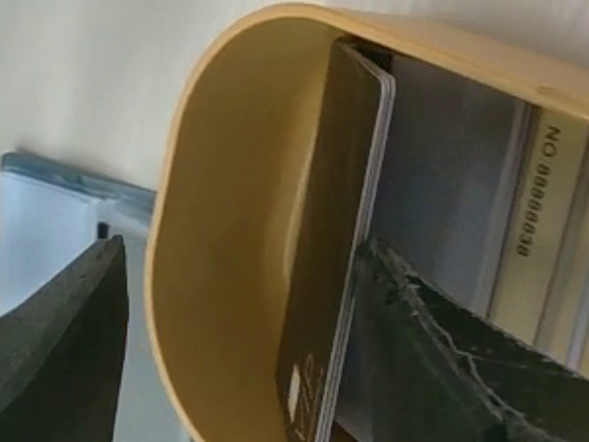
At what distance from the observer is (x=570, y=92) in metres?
0.126

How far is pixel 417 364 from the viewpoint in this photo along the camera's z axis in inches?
3.72

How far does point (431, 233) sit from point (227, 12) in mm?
96

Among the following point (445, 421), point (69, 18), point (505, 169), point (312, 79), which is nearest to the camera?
point (445, 421)

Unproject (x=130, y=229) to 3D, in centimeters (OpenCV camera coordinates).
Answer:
(-5.0, 0.2, 25.7)

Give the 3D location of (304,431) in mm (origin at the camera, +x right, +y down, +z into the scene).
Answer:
(2, 43, 180)

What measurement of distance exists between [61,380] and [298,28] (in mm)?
103

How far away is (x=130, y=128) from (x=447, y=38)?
0.147 meters

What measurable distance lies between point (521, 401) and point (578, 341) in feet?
0.286

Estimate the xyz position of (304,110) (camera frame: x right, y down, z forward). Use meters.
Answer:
(0.002, -0.026, 0.199)

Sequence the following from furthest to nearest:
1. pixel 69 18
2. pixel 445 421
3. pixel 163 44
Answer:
pixel 69 18, pixel 163 44, pixel 445 421

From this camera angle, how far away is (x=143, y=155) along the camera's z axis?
0.271 m

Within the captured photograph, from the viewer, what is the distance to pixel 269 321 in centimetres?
21.5

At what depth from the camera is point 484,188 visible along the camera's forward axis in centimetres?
17.0

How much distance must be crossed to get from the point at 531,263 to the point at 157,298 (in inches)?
3.34

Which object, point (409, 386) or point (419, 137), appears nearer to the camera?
point (409, 386)

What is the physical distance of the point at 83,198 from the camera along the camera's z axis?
0.282m

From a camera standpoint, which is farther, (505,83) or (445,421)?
(505,83)

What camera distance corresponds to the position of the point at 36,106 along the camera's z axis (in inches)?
12.46

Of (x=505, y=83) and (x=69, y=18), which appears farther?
(x=69, y=18)

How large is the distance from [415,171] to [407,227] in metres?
0.012

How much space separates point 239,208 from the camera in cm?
20.4

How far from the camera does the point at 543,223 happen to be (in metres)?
0.164
